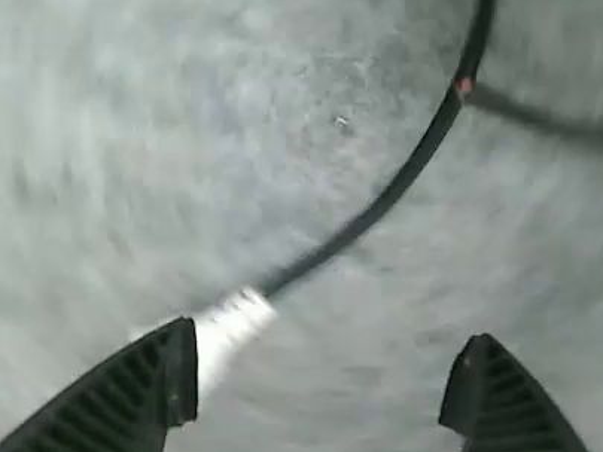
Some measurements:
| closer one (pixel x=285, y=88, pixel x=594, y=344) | Pixel x=285, y=88. |
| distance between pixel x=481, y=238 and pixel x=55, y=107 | 12.5 centimeters. |
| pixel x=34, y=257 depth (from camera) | 19.2 centimeters. |
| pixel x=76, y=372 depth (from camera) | 20.5 centimeters. |
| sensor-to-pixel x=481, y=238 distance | 19.8 centimeters. |
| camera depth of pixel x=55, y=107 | 17.8 centimeters. |
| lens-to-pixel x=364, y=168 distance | 18.9 centimeters. |
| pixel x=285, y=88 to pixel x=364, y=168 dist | 3.1 centimeters. |
